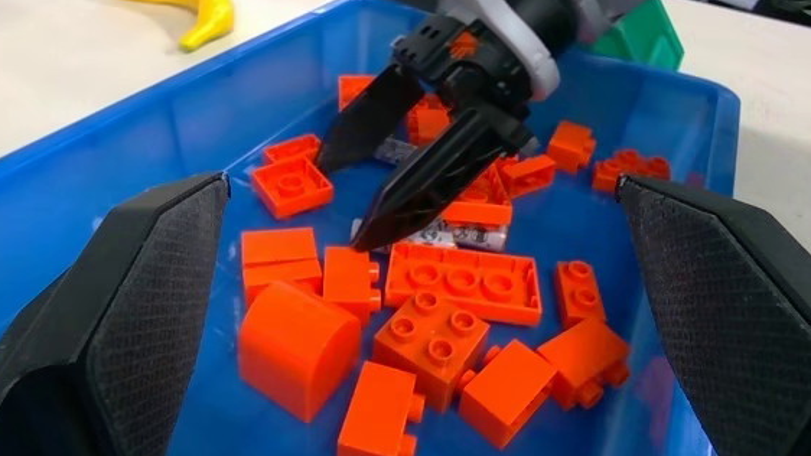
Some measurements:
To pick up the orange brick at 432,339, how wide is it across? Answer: 0.030 m
